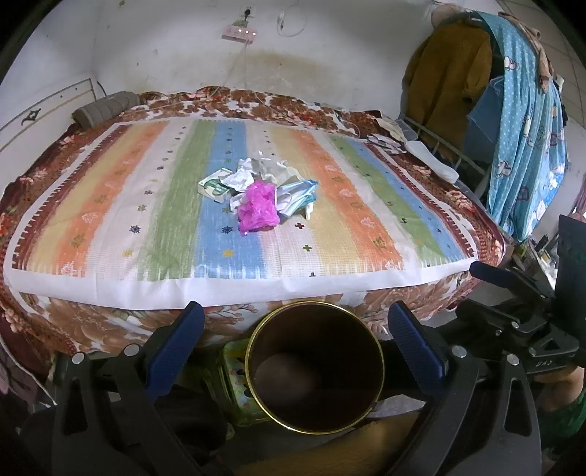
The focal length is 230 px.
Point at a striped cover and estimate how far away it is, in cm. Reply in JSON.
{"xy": [125, 232], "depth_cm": 33.8}
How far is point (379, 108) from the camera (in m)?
1.320
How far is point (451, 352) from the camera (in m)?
0.063
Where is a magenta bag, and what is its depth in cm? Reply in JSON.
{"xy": [257, 214], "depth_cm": 37.3}
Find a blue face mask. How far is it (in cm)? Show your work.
Location: (293, 195)
Opposite edges: (293, 182), (300, 208)
Size in the image = √((300 − 293)² + (208 − 182)²) = 27 px
True size ≈ 5.2 cm
Distance = focal length × true size ÷ size in the image = 230 × 5.2 ÷ 27 = 44.3 cm
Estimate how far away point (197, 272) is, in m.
0.330
